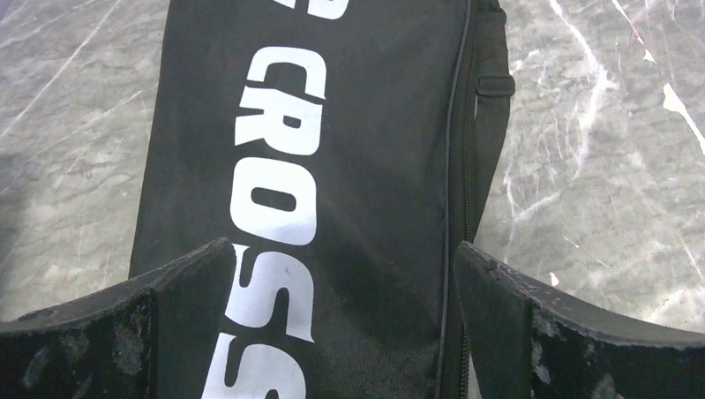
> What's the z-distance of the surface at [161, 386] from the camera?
9.4cm
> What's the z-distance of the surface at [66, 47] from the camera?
31.9cm
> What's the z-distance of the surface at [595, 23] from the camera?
25.3cm
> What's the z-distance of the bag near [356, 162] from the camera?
20.0cm
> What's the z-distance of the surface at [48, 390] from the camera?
6.1cm
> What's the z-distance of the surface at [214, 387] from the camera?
16.0cm
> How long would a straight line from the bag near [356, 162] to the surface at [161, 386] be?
13.4cm
